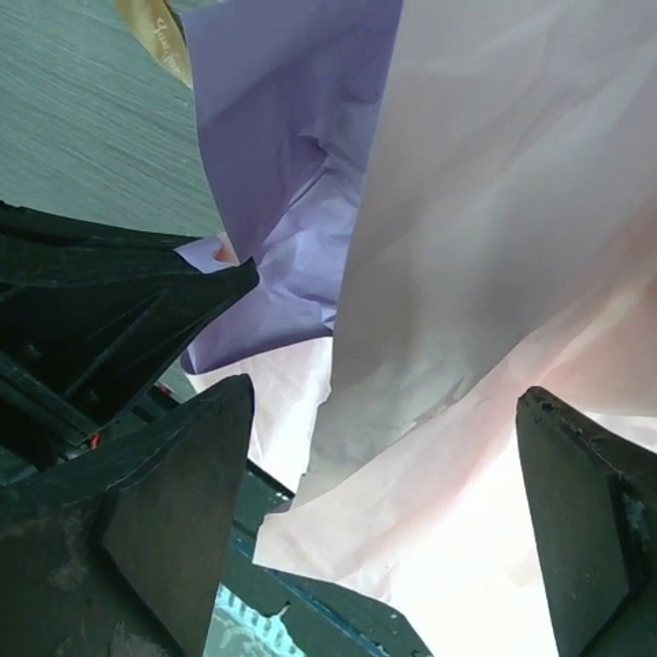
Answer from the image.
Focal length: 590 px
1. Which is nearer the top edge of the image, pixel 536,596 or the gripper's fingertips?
the gripper's fingertips
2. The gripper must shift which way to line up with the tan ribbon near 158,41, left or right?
left
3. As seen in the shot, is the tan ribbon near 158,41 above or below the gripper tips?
above
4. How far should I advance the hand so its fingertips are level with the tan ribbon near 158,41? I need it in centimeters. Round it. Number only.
24
